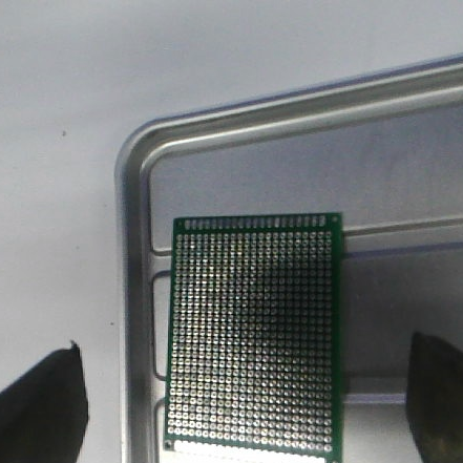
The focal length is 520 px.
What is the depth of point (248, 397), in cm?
17.3
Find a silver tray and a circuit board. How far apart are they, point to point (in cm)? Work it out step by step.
Silver tray: at (443, 162), depth ≈ 16.6 cm
Circuit board: at (254, 380), depth ≈ 17.3 cm
Difference in the image plane ≈ 9.4 cm
Depth difference = 17.3 − 16.6 = 0.7 cm
Straight-line distance = √(difference in the image plane² + depth difference²) = √(9.4² + 0.7²) = 9.4 cm
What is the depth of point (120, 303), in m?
0.197
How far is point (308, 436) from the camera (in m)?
0.165
